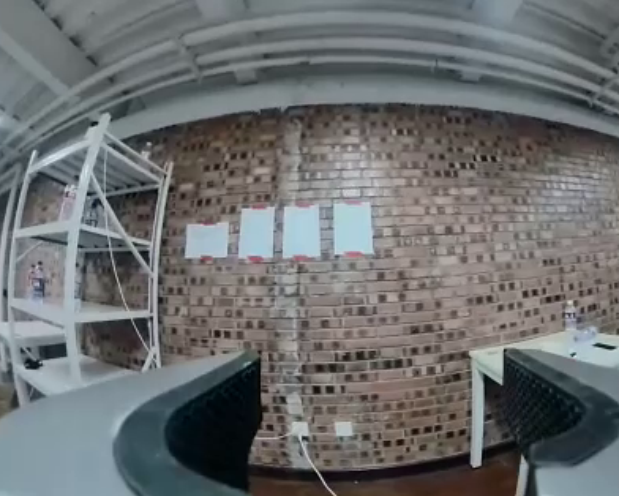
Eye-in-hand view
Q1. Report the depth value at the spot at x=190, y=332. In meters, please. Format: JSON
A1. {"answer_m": 1.434}

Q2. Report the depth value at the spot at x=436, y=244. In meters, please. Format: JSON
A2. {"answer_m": 1.202}

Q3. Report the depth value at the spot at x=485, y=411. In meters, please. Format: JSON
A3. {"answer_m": 0.983}

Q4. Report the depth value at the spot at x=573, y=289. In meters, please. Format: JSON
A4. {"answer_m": 0.936}

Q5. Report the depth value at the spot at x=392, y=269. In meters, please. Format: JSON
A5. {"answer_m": 1.236}

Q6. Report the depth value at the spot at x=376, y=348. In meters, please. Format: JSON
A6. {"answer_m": 1.191}

